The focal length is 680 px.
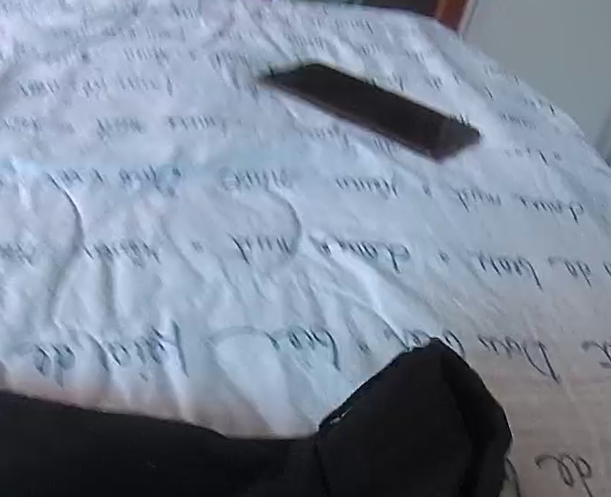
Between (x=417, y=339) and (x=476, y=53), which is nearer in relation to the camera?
(x=417, y=339)

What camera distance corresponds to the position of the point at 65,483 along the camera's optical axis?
169 millimetres

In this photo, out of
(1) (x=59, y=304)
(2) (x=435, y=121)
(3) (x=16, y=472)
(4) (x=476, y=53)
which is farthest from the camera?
(4) (x=476, y=53)

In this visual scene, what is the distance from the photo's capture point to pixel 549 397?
10.44 inches

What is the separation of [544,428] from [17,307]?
223mm

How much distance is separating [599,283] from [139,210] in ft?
0.806

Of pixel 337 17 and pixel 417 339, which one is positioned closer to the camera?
pixel 417 339

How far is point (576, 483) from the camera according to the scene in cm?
22.8

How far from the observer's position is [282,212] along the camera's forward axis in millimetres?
349

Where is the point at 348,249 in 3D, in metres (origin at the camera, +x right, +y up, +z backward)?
(0.021, -0.001, -0.329)

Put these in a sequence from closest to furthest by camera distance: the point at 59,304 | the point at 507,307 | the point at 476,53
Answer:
the point at 59,304
the point at 507,307
the point at 476,53

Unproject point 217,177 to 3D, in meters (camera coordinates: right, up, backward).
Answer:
(-0.048, 0.040, -0.369)

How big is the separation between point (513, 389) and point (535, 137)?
11.24 inches

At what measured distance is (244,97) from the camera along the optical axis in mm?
464

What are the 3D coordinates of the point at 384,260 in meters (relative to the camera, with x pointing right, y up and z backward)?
(0.038, -0.006, -0.327)

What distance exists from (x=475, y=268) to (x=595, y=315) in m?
0.066

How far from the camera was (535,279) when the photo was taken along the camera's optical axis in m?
0.337

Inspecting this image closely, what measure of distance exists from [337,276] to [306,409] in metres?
0.083

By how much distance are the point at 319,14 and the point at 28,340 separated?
518mm

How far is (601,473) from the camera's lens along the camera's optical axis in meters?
0.233

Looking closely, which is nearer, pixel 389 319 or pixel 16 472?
pixel 16 472

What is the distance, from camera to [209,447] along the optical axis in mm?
186

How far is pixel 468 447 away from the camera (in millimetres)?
156
